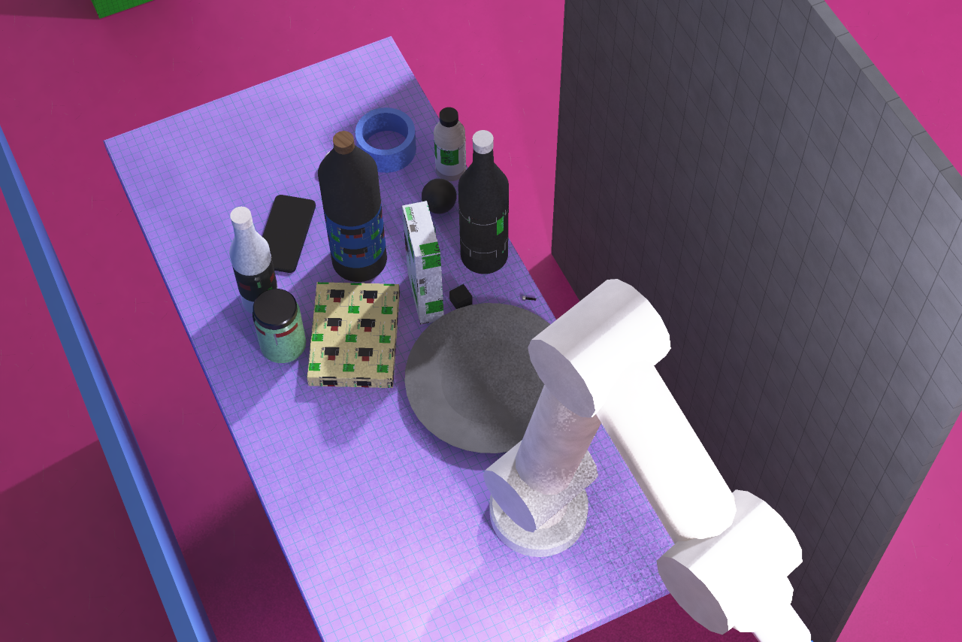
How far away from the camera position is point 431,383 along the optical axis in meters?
2.390

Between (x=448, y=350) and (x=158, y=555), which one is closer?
(x=158, y=555)

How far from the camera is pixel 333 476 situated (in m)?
2.322

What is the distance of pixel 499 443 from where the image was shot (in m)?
2.330

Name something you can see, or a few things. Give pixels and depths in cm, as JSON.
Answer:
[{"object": "bottle", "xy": [449, 146], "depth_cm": 251.3}]

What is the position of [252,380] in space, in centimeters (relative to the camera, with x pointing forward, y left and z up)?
(240.6, 34.8, -9.0)

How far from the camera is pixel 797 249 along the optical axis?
7.813 feet

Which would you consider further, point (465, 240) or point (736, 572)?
point (465, 240)

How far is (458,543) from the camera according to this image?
2.266 m

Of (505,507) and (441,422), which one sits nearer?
(505,507)

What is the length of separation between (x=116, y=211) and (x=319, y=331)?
57.14 inches

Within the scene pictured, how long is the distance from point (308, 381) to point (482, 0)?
190.1 centimetres

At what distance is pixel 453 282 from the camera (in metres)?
2.493

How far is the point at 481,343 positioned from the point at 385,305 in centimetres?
15.9

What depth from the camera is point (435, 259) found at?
7.569 ft

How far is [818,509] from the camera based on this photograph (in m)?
2.704

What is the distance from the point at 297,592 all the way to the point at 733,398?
3.249ft

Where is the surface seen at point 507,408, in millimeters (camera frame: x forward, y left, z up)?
(2372, -40, -132)
